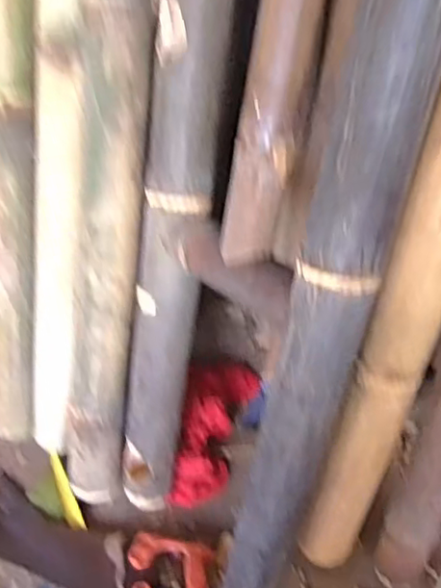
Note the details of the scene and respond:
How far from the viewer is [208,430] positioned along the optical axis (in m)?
0.90

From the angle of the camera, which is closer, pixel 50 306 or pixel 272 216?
pixel 272 216

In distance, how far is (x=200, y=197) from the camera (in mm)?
671

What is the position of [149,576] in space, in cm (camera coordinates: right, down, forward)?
(-9.1, 36.3, 76.1)

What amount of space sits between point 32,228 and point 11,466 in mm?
369

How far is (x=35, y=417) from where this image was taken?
91.3 cm

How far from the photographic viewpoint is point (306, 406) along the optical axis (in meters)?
0.55

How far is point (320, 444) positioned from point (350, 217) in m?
0.21

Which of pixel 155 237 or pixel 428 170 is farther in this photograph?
pixel 155 237

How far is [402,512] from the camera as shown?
2.304 feet

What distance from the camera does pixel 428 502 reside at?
0.68 m

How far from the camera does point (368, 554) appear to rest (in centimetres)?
77.3

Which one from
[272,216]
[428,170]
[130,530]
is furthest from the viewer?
[130,530]

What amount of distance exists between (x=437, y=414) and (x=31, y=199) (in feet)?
1.77

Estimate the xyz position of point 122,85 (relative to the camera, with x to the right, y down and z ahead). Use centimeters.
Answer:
(-9.9, -20.6, 66.8)

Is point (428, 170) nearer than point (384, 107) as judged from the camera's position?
No

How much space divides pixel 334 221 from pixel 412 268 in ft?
0.38

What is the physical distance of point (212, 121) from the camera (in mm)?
648

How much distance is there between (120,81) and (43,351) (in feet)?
1.28

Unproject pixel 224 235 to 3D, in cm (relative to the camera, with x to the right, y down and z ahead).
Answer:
(0.4, -5.4, 61.6)

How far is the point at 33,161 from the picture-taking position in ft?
2.56

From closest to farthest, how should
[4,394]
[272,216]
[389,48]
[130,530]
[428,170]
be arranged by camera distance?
[389,48] < [428,170] < [272,216] < [130,530] < [4,394]

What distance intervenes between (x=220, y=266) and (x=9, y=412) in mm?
474
